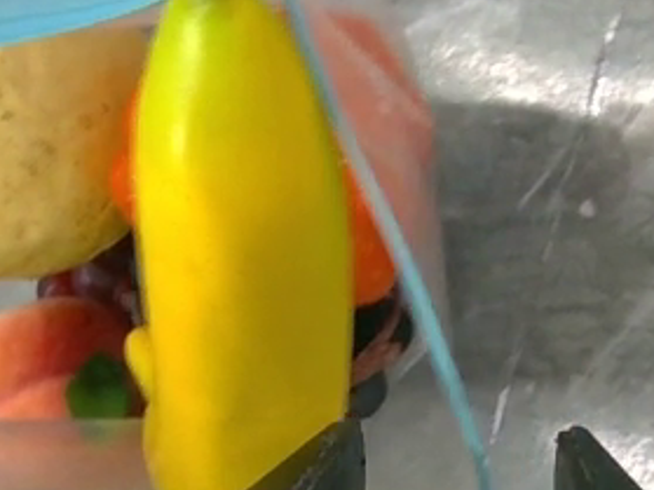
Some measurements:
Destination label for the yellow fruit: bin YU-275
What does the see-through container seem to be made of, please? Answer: It seems to be made of clear plastic.
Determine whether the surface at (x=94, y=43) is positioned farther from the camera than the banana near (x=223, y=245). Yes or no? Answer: Yes.
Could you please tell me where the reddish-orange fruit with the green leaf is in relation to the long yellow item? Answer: The reddish-orange fruit with the green leaf is next to the long yellow item, on its left.
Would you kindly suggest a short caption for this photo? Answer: Assorted fruit in a clear container
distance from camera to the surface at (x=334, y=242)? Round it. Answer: 0.16 meters.
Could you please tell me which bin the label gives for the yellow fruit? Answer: The label gives bin YU-275 for the yellow fruit.
